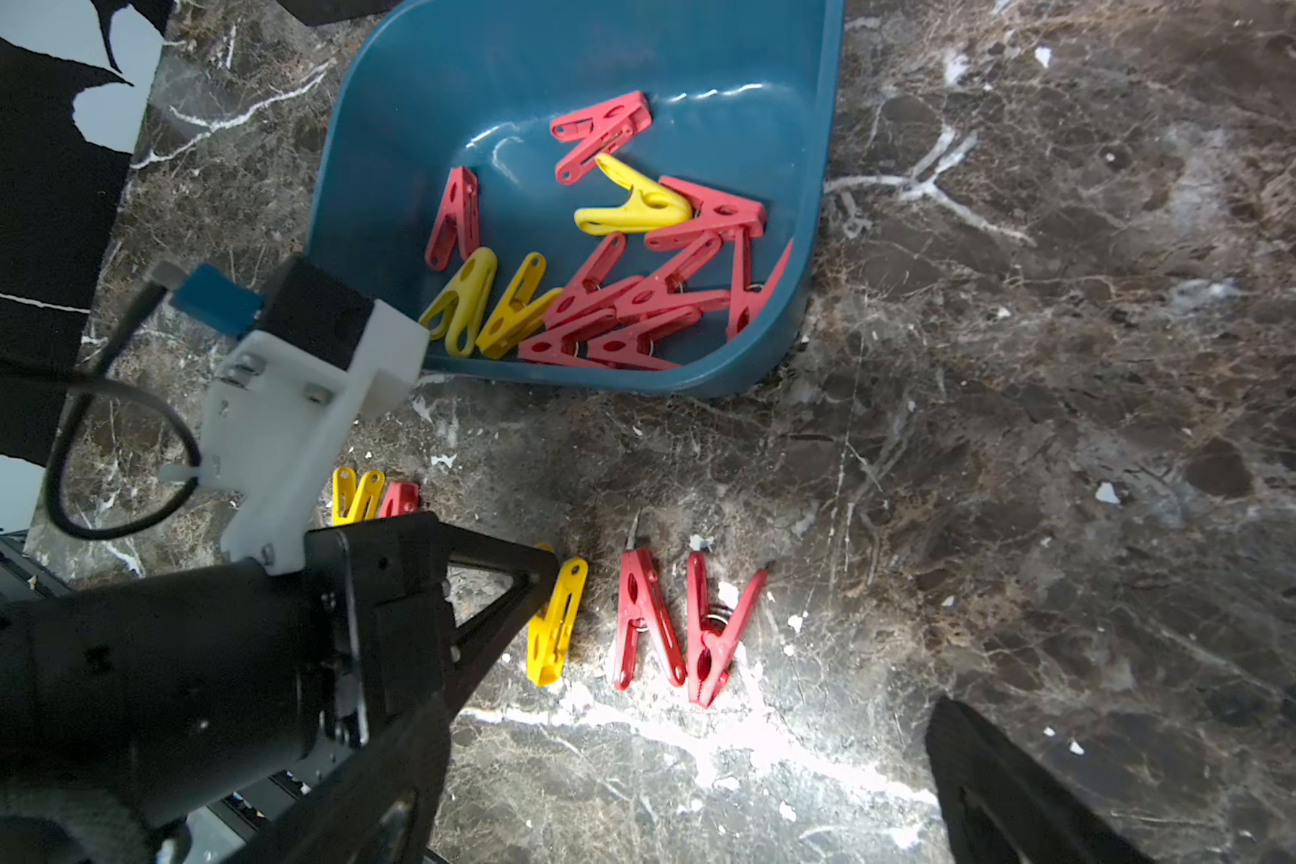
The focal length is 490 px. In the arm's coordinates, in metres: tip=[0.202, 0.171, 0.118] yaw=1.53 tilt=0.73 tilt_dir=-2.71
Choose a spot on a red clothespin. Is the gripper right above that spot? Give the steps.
Red clothespin: at (713, 640)
Where the gripper would land: (789, 625)
Gap right in the image ≈ -0.028 m
Gap up in the image ≈ -0.005 m
Image right, in the arm's axes = (cos(yaw), sin(yaw)) = (cos(1.53), sin(1.53)) = (0.041, 0.999)
Image up, in the arm's axes = (-sin(yaw), cos(yaw)) = (-0.999, 0.041)
Move = gap right * image right + gap up * image up = -0.028 * (0.041, 0.999) + (-0.005) * (-0.999, 0.041) = (0.004, -0.028) m
Goal = tip + move = (0.202, 0.171) + (0.004, -0.028) = (0.206, 0.143) m
Distance to move = sqrt(0.004^2 + (-0.028)^2) = 0.028 m
Lined up (within 0.02 m)? 0.028 >= 0.02, so no
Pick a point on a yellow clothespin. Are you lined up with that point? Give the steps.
Yellow clothespin: at (655, 207)
Where the gripper would land: (789, 625)
Gap right in the image ≈ -0.056 m
Gap up in the image ≈ 0.177 m
Image right, in the arm's axes = (cos(yaw), sin(yaw)) = (cos(1.53), sin(1.53)) = (0.041, 0.999)
Image up, in the arm's axes = (-sin(yaw), cos(yaw)) = (-0.999, 0.041)
Move = gap right * image right + gap up * image up = -0.056 * (0.041, 0.999) + 0.177 * (-0.999, 0.041) = (-0.179, -0.049) m
Goal = tip + move = (0.202, 0.171) + (-0.179, -0.049) = (0.023, 0.122) m
Distance to move = sqrt((-0.179)^2 + (-0.049)^2) = 0.186 m
Lined up (within 0.02 m)? 0.186 >= 0.02, so no
